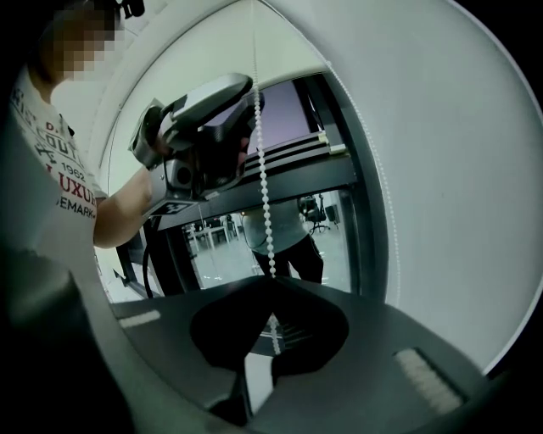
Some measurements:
Between the surface at (164, 219) and the surface at (319, 169), the more distant from the lens is the surface at (164, 219).
The distance from the camera to the surface at (213, 199) is 364 millimetres.
The distance from the camera to the surface at (207, 203) exceeds that to the surface at (372, 215) by 159 millimetres.
Along the camera's viewing axis, the surface at (373, 184) is 192 millimetres out.
The depth of the surface at (276, 130) is 304 millimetres.
